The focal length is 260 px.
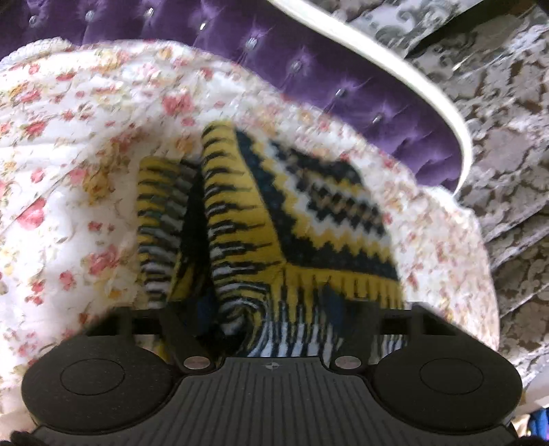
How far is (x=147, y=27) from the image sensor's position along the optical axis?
0.283 meters

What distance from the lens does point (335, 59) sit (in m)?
0.375

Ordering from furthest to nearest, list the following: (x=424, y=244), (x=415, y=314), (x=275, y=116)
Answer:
(x=424, y=244), (x=275, y=116), (x=415, y=314)

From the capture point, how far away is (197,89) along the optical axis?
0.256 meters

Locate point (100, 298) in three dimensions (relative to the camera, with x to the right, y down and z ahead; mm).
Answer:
(-102, 42, 124)

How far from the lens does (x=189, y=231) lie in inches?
6.08

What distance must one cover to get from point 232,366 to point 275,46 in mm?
461

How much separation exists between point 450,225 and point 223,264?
0.626 metres

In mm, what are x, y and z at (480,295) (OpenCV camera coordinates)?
(533, 168, 470)

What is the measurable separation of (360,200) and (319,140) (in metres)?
0.165

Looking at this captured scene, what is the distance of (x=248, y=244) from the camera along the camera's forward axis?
0.462 feet

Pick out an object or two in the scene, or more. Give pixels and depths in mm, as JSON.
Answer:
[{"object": "folded knit garment", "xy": [302, 220], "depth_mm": 174}]

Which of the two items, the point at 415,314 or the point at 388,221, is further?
the point at 388,221

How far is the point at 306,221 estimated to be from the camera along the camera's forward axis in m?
0.175

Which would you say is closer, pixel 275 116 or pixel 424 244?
pixel 275 116

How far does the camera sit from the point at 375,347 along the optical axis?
0.217ft

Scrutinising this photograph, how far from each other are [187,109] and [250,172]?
0.455ft

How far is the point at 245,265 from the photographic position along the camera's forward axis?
0.440 ft
